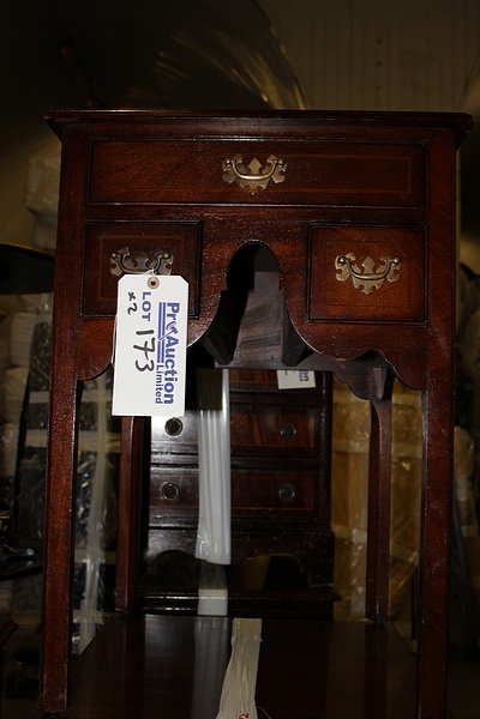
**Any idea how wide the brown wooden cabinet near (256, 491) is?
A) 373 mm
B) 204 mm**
A) 373 mm

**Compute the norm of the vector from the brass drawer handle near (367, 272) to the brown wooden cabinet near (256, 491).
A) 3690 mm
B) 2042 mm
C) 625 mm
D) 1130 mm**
C) 625 mm

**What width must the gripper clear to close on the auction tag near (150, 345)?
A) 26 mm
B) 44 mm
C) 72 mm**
C) 72 mm

